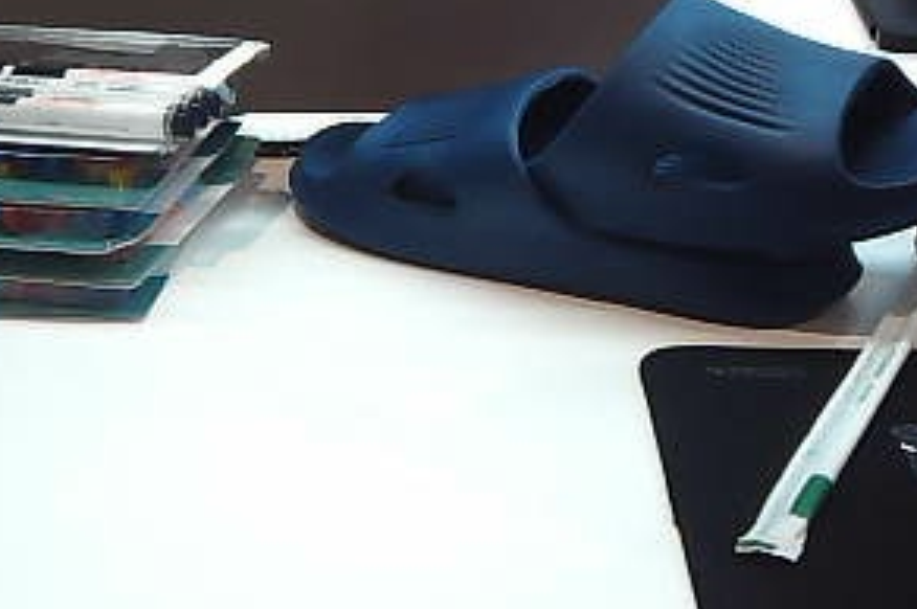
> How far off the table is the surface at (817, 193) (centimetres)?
6 centimetres.
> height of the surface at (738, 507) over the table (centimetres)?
0 centimetres.
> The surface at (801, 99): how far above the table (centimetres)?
9 centimetres.
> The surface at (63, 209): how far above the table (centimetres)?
4 centimetres.
